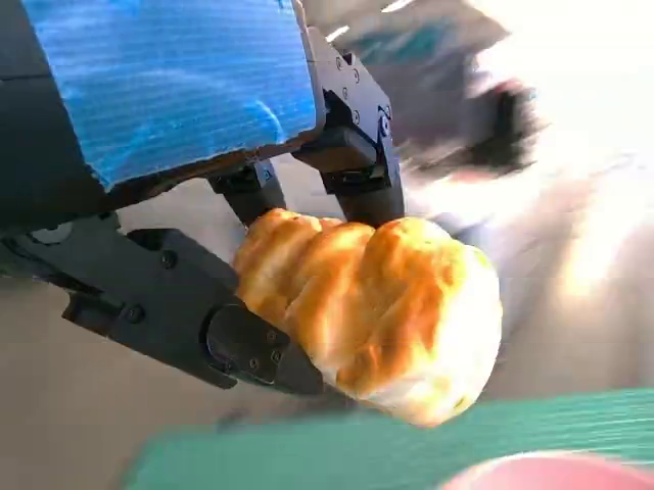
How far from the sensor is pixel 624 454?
37.9cm

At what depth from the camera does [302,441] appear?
41.3 cm

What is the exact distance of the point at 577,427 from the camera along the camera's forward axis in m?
0.416

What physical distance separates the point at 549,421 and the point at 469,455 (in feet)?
0.356

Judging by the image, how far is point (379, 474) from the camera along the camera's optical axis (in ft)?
1.203

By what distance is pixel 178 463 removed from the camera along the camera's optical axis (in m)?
0.391

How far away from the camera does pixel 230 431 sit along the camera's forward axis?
1.420 feet

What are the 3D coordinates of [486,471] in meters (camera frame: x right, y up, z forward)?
(0.099, -0.138, 0.244)

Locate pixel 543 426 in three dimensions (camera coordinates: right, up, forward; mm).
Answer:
(229, -189, 418)

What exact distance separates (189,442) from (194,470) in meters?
0.042

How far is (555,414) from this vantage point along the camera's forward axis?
433 millimetres

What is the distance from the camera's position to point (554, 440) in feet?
1.309

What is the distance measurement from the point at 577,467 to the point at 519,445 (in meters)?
0.157

